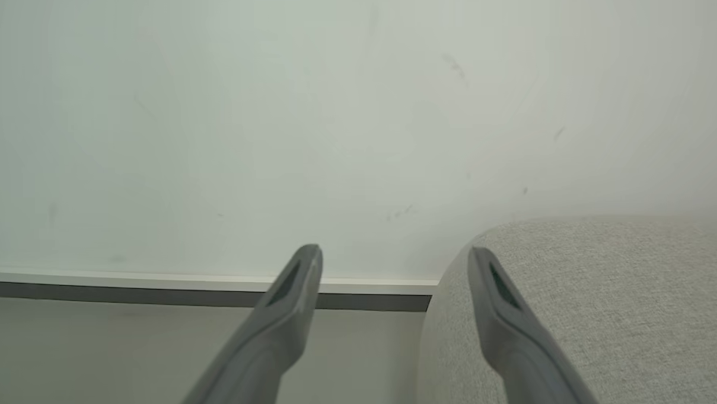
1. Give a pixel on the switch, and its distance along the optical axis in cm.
No switch in view, so I can't say.
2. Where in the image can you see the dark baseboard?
(x=142, y=294)
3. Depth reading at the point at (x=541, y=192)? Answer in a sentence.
It's roughly 56 centimeters from the lens.
